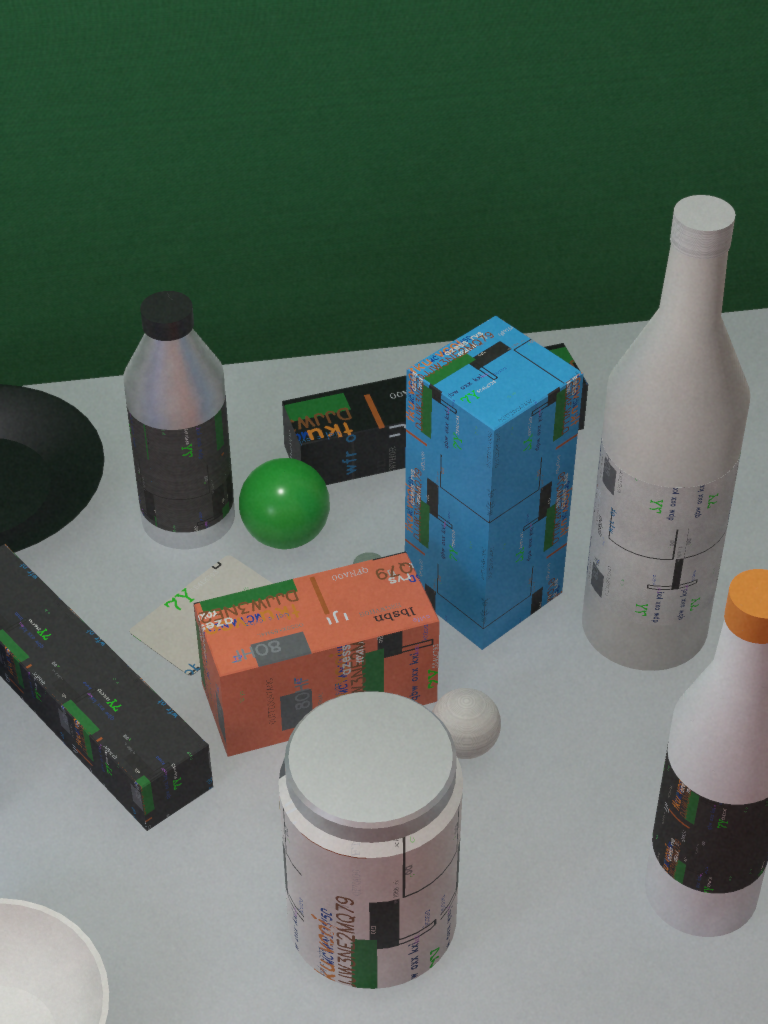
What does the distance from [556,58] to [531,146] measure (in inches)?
2.85

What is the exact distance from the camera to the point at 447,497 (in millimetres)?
1058

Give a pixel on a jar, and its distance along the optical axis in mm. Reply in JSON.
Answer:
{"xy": [371, 838], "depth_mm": 861}

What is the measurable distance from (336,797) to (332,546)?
0.330 meters

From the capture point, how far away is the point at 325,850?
0.870 m

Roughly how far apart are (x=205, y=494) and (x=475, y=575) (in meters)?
0.183

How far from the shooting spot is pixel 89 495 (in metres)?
1.181

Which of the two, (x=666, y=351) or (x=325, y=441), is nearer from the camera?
(x=666, y=351)

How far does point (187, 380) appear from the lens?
1.088 metres

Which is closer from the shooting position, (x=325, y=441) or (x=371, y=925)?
(x=371, y=925)

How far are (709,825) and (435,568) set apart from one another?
265mm

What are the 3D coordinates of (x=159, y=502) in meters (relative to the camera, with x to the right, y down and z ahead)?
(-0.138, -0.006, 1.149)

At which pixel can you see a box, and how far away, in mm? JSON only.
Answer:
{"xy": [96, 701], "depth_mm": 1036}

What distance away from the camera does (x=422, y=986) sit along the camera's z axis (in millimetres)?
954

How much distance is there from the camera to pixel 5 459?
1.227 metres

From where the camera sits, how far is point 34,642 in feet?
3.500

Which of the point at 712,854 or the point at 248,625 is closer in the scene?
the point at 712,854

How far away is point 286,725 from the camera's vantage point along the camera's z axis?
1055 millimetres

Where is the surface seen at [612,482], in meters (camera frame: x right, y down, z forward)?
(0.125, -0.016, 1.021)
